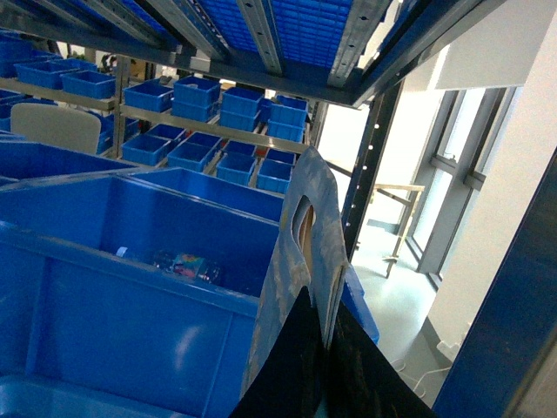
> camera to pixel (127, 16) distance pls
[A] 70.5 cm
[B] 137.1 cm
A
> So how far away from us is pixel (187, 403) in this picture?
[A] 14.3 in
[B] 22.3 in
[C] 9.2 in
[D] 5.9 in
A
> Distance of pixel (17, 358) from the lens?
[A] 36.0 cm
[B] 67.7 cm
A
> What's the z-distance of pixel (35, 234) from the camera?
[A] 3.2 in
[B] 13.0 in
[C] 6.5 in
B
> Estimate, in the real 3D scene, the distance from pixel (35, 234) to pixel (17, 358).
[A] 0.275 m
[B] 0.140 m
B
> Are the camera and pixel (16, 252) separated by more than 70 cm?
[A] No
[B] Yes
A
